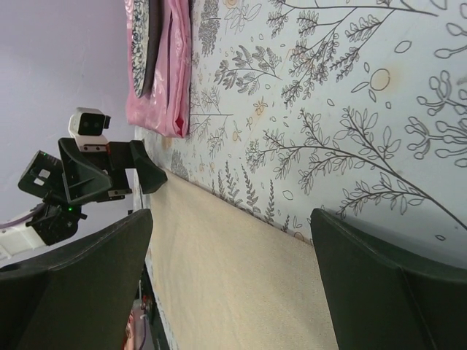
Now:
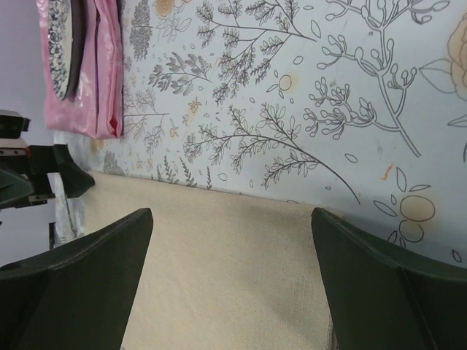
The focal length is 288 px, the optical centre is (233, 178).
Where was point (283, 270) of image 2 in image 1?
hidden
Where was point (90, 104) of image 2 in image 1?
[162, 102]
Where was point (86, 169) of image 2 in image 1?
[158, 165]
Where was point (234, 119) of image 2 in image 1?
[306, 125]
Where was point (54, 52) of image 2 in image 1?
[136, 52]
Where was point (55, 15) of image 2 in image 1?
[138, 16]
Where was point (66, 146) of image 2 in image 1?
[142, 141]
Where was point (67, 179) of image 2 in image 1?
[142, 175]
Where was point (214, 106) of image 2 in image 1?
[282, 108]
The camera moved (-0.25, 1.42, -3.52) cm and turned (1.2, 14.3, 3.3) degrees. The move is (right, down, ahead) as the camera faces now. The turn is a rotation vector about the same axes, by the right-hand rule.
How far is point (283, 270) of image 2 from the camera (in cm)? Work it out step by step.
Same point in image 1: hidden, so can't triangulate
Depth by eye ≈ 17.4 cm
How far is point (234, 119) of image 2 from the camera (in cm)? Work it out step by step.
Same point in image 1: (306, 125)
Lens distortion: small
With the camera's turn undone = (306, 125) rotated by (-1.2, -14.3, -3.3) degrees = (230, 131)
Parallax in y = 131 - 119 = 12 px
Pixels from centre = 131 - 178 = -47 px
Depth = (focal length × move down - pixels from centre × move ahead) / parallax = (288 × 1.42 - (-47) × (-3.52)) / 12 = (408.96 - 165.44) / 12 = 243.52 / 12 = 20.3 cm
